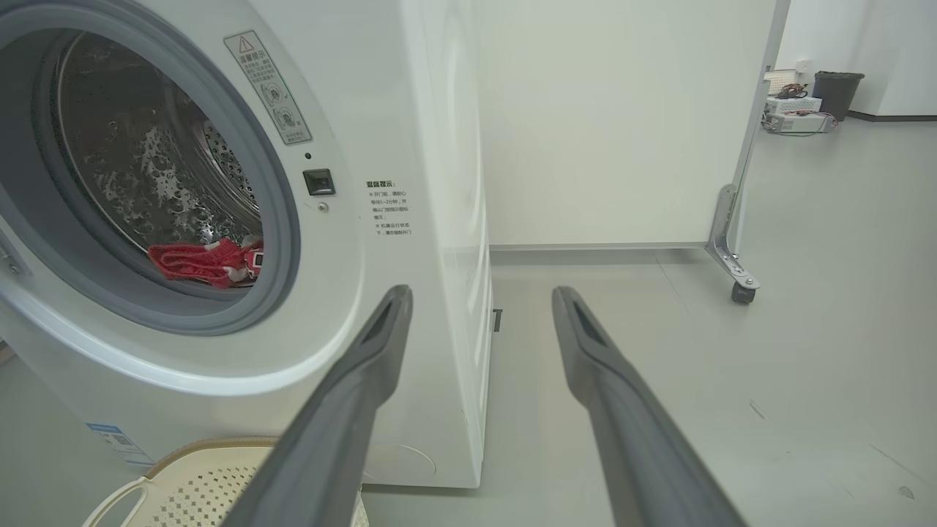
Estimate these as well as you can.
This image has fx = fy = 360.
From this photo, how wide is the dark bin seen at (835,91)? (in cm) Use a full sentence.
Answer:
The estimated width of the dark bin seen at (835,91) is 21.6 centimeters.
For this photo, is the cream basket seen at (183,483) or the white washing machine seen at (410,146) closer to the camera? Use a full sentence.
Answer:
Comparing how far the cream basket seen at (183,483) and the white washing machine seen at (410,146) are from the camera, the nearer is the white washing machine.
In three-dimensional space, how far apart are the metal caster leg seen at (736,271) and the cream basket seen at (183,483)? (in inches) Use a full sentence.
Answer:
The distance from the metal caster leg seen at (736,271) to the cream basket seen at (183,483) is 42.3 inches.
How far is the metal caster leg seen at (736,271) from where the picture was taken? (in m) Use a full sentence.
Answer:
In camera coordinates, the metal caster leg seen at (736,271) has a depth of 0.805 meters.
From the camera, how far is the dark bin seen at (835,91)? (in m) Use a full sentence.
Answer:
Seen from the camera, the dark bin seen at (835,91) lies at a depth of 1.915 meters.
